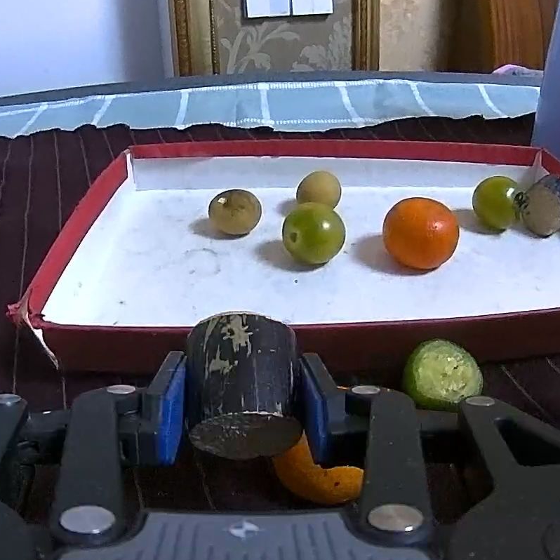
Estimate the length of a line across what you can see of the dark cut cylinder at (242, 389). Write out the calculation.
Real size ≈ 4.1 cm
Endpoints: (239, 312), (246, 459)
Size in the image = √((246 − 239)² + (459 − 312)²) = 147 px
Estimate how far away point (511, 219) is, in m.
0.298
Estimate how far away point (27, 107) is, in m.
0.612
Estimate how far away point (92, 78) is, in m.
0.930
